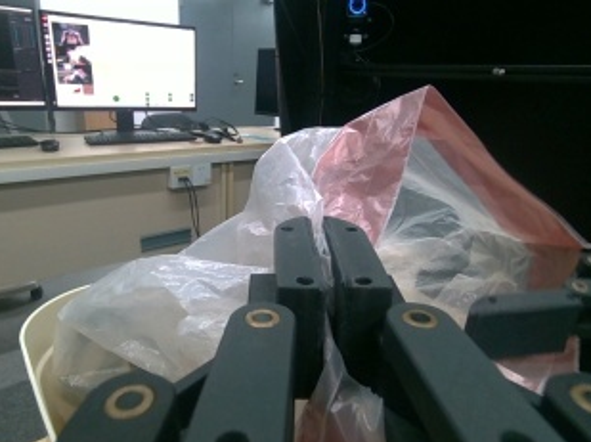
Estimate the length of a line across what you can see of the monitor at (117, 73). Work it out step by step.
Actual size ≈ 59.0 cm
Edges: (44, 65), (195, 82)
Size in pixels = √((195 − 44)² + (82 − 65)²) = 152 px
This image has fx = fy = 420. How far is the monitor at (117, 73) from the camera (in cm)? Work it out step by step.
Distance = focal length × actual size / size in pixels = 420 × 59.0 / 152 = 163.0 cm
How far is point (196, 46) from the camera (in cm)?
180.5
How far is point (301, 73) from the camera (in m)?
1.408
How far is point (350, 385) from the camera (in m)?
0.083
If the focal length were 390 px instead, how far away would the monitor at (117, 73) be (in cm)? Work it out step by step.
Distance = focal length × actual size / size in pixels = 390 × 59.0 / 152 = 151.4 cm
